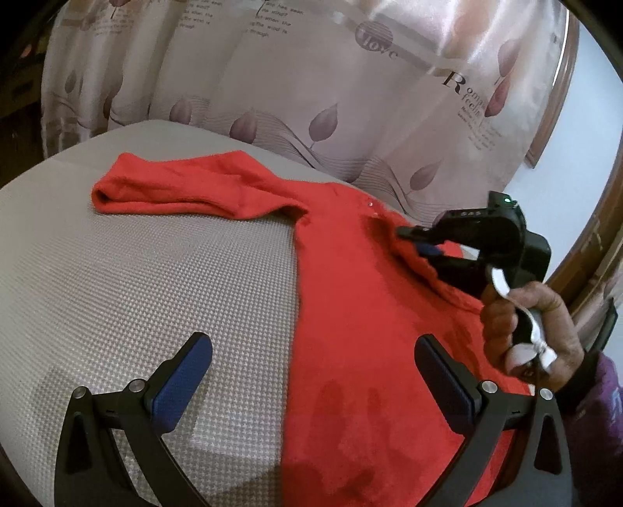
1. how far away is pixel <509, 334> from the camera in this shot
Tell me briefly.
The camera's distance to pixel <509, 334> comes out to 137 mm.
2. What is the depth value of the red knit sweater seen at <351, 273>? Answer in a sentence.
The estimated depth of the red knit sweater seen at <351, 273> from the camera is 233 mm.
3. Which of the two, pixel <453, 310> or the grey textured mat seen at <156, 273>, is further from the camera? Answer in a sentence.
Of pixel <453, 310> and the grey textured mat seen at <156, 273>, the one sitting further away is pixel <453, 310>.
